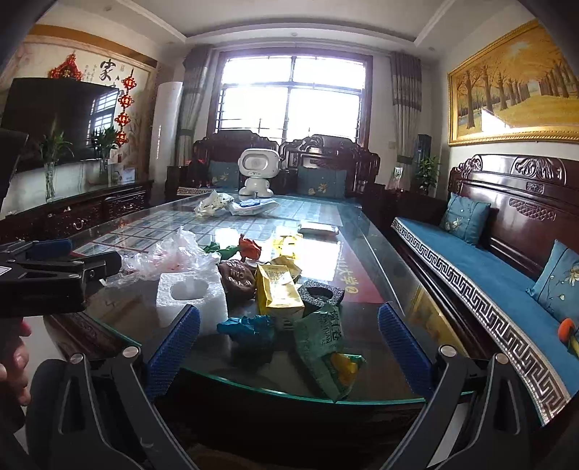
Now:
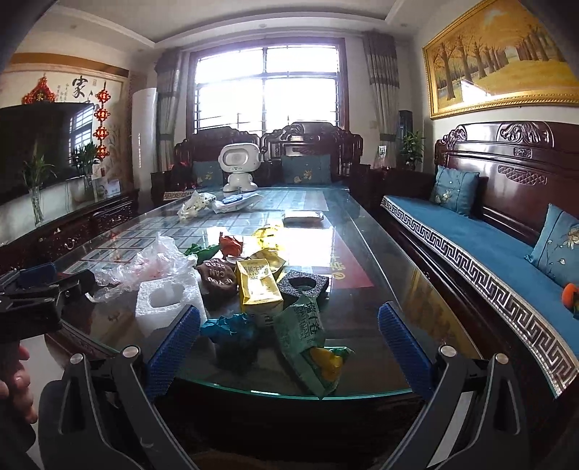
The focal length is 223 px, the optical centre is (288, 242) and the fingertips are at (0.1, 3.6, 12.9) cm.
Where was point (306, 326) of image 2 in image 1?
[329, 332]
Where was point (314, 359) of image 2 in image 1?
[333, 364]
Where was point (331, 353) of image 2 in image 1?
[348, 360]
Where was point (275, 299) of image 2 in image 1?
[297, 305]
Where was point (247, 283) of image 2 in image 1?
[269, 287]
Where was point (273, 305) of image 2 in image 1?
[294, 310]
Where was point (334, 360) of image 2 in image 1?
[351, 366]
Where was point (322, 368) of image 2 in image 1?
[339, 373]
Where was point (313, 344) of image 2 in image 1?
[335, 349]
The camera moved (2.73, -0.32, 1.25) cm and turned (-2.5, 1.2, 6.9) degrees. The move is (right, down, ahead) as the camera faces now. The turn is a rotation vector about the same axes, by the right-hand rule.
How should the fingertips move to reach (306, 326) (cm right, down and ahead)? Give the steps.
Same point in image 1: (329, 332)
Lens distortion: too large to triangulate
Estimated depth ≈ 19.0 cm
Right of the camera ≈ 1.6 cm
Down from the camera ≈ 7.5 cm
From the fingertips = (right, down, depth) - fingertips = (1.6, 7.5, 19.0) - (0.1, 3.6, 12.9) = (1.5, 3.9, 6.1) cm
Is that point where the fingertips would close? no
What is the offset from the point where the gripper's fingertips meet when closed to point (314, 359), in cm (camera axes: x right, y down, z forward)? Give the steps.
Same point in image 1: (333, 364)
Lens distortion: too large to triangulate
Estimated depth ≈ 17.5 cm
Right of the camera ≈ 2.3 cm
Down from the camera ≈ 10.2 cm
From the fingertips = (right, down, depth) - fingertips = (2.3, 10.2, 17.5) - (0.1, 3.6, 12.9) = (2.2, 6.6, 4.6) cm
Is that point where the fingertips would close? no
